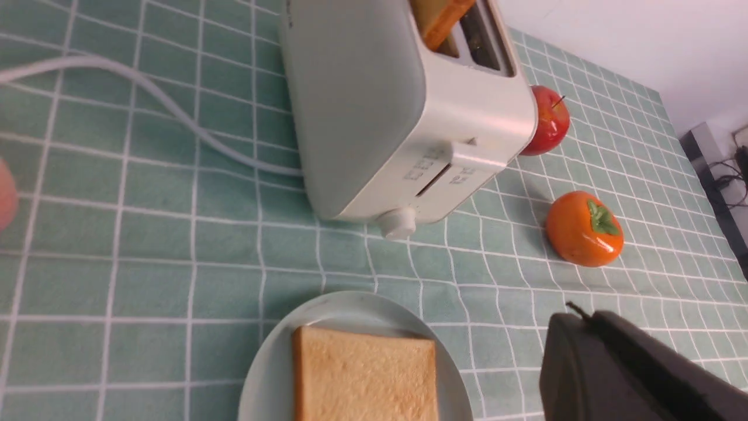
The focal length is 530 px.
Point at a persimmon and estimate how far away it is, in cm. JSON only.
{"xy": [582, 227], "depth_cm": 56.2}
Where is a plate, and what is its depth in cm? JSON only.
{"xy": [354, 311], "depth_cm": 40.9}
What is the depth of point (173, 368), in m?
0.327
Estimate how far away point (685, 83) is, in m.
1.042
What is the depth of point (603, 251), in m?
0.565
